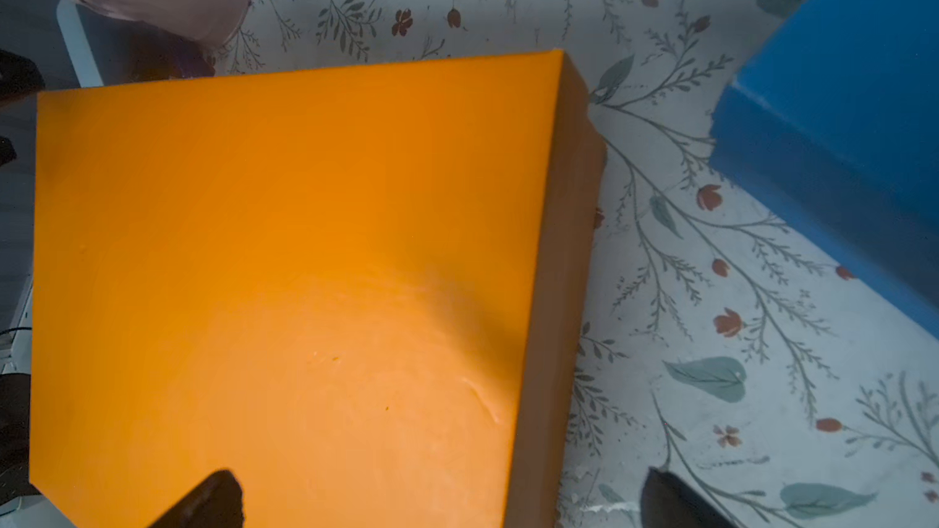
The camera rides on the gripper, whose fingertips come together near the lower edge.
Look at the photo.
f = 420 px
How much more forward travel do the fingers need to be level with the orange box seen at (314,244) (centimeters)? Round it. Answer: 8 cm
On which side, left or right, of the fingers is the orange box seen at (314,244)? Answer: left
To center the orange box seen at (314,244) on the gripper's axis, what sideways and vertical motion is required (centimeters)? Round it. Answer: 5 cm left / 2 cm up
